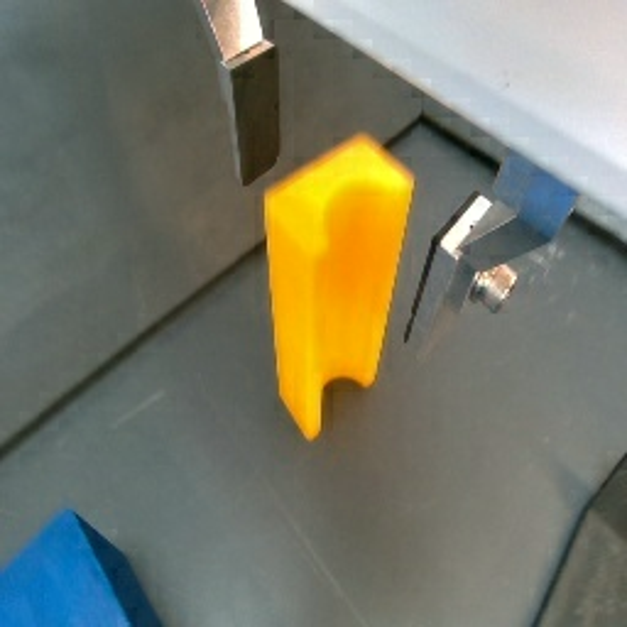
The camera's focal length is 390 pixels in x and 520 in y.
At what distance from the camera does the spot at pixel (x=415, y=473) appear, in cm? 19.0 cm.
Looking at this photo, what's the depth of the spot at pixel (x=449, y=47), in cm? 6.9 cm.
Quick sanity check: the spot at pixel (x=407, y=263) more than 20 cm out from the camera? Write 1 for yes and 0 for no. 1
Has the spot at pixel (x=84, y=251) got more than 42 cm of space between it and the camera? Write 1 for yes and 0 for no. 0
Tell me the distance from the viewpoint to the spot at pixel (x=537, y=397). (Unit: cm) 21.0 cm.
